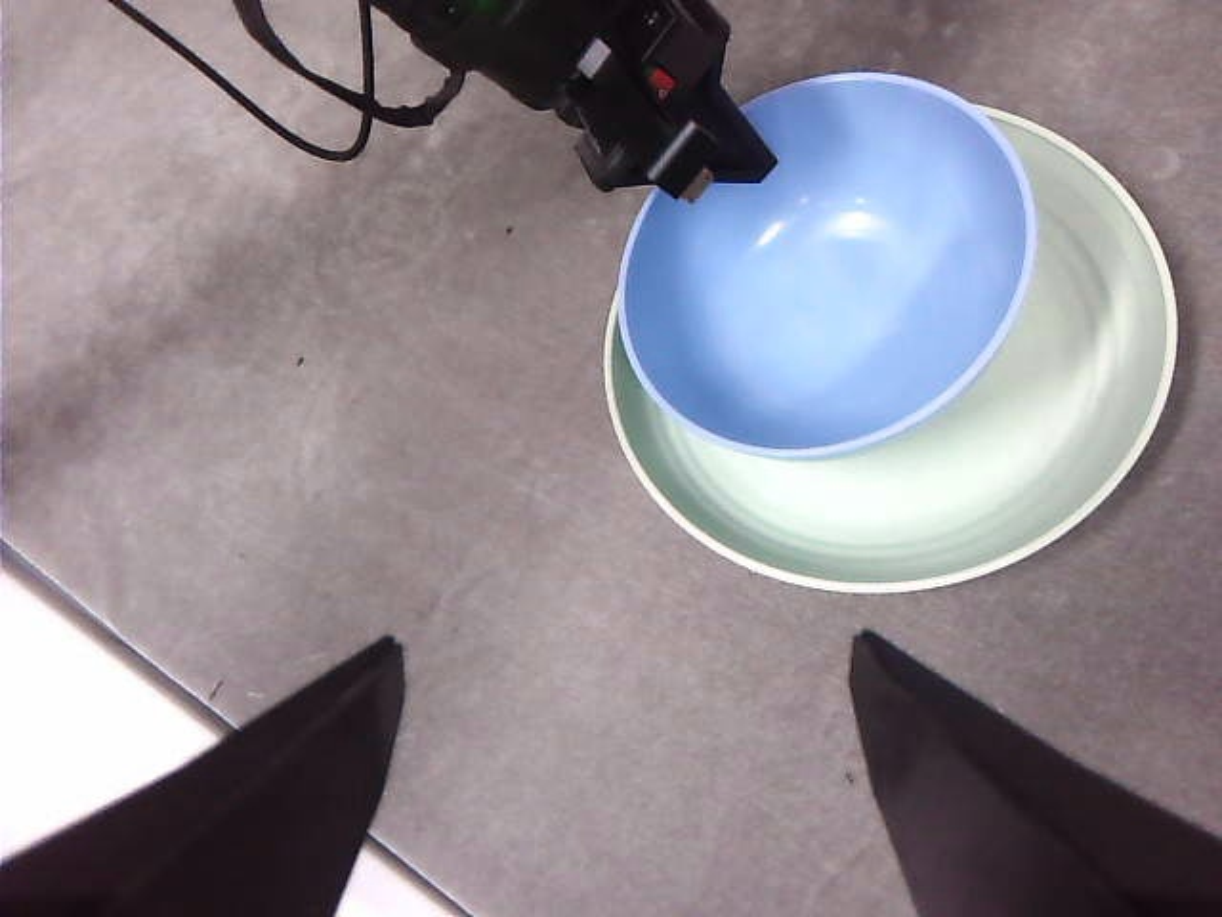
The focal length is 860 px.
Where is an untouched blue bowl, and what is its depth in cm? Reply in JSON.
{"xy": [808, 310], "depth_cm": 33.8}
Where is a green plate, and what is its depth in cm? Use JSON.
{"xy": [961, 497], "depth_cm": 30.6}
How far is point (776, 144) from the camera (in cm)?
32.2
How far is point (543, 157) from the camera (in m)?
0.42
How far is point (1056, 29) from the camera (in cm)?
36.7
